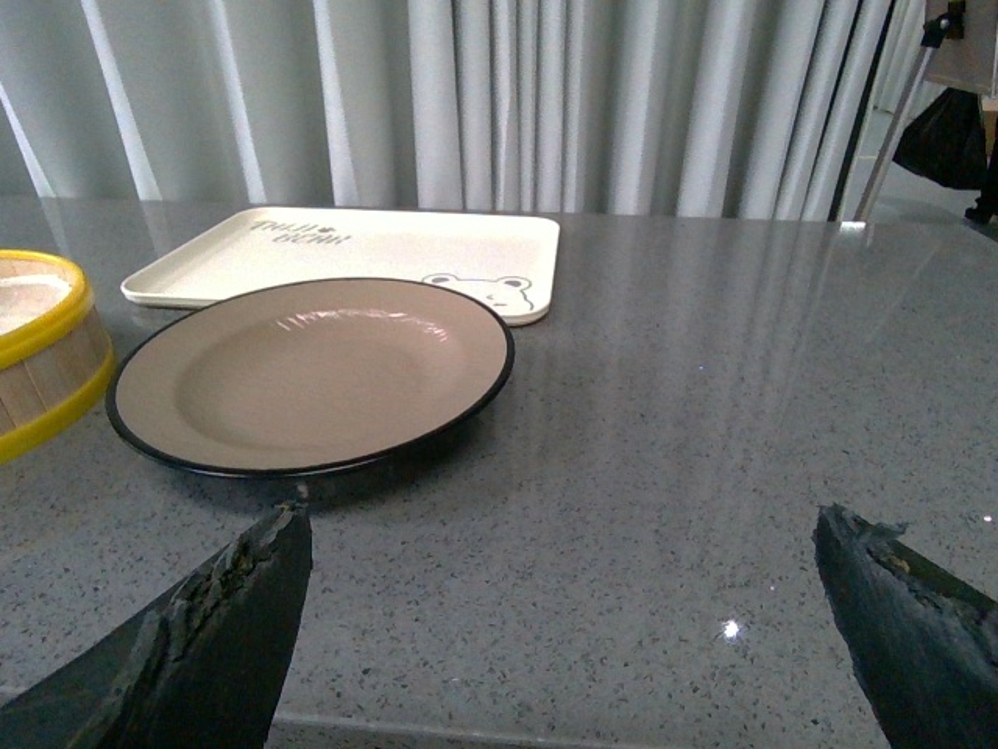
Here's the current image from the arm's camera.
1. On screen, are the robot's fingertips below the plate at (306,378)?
Yes.
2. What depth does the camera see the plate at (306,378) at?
Estimated at 39.2 cm.
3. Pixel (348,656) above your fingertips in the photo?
No.
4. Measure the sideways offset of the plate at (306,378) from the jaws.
Best guess: 13.1 cm left.
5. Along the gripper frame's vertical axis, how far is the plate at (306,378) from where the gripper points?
Move 12.5 cm down.
